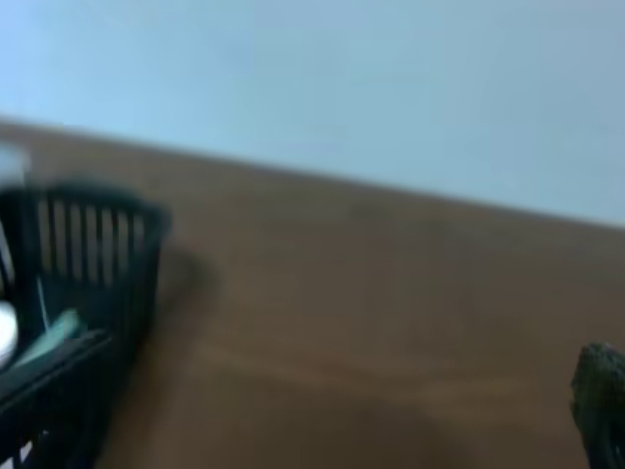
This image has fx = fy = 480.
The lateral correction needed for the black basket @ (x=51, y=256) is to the left.
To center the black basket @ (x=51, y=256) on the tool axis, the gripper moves 221 millimeters to the left and 116 millimeters down.
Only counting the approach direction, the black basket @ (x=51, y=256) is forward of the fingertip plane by 235 millimeters.
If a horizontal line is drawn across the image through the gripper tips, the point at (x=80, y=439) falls below it.
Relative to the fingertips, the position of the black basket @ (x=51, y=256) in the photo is higher.
